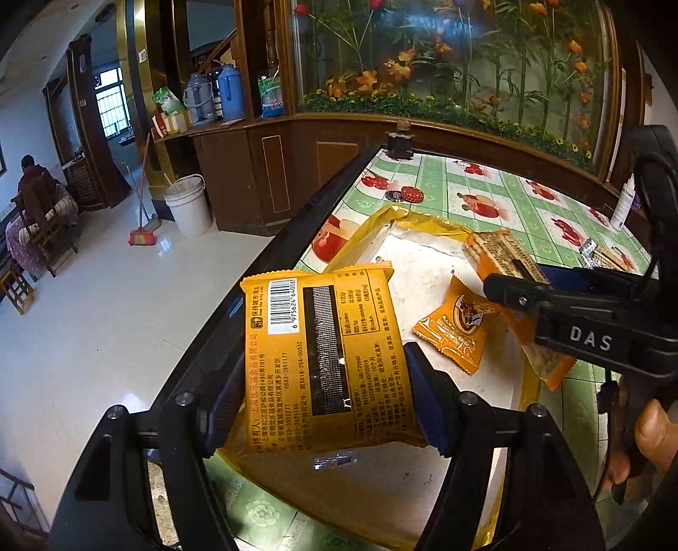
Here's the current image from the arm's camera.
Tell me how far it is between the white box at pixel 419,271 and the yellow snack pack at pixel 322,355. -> 19.9 cm
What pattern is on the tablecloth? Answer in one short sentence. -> It has green and white checks with red fruit pictures.
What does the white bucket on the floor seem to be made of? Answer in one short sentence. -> It seems to be made of plastic.
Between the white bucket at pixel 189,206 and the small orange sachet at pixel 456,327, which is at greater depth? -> the white bucket
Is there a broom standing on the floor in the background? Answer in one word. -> Yes
